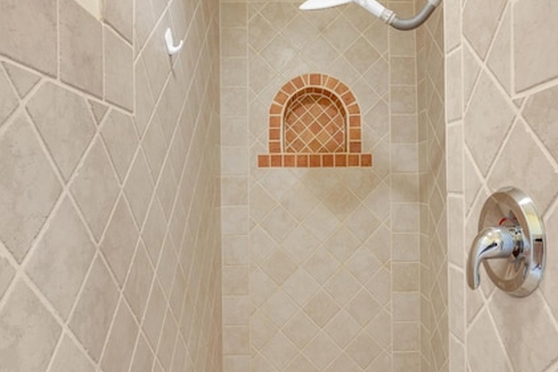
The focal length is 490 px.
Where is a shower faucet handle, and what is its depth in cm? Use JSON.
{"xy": [508, 243], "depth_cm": 74.1}
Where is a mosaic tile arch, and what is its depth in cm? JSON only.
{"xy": [315, 125], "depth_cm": 244.0}
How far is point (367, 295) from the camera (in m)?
2.33
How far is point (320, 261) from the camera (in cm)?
232.5
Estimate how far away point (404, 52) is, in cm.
234.1
